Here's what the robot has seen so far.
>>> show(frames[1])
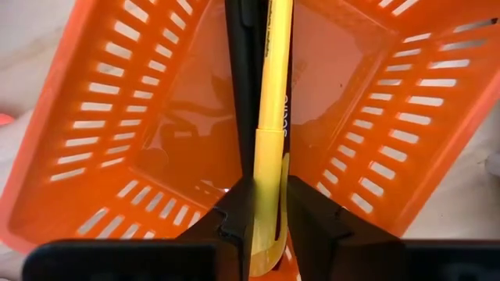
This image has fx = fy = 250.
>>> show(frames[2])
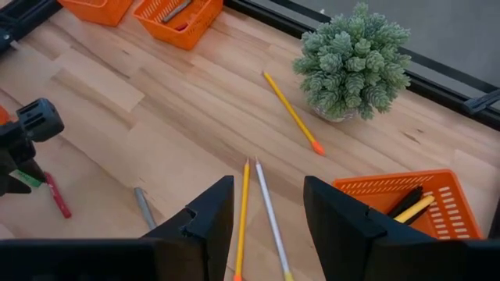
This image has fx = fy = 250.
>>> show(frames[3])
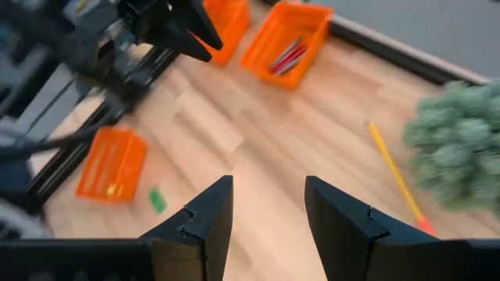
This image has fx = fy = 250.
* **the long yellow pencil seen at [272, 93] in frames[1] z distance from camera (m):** 0.097
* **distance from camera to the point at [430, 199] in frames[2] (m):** 0.325
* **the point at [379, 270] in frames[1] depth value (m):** 0.046
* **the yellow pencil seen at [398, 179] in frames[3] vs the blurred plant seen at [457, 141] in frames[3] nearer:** blurred plant
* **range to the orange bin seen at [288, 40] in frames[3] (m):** 0.508
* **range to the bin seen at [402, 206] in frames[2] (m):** 0.331
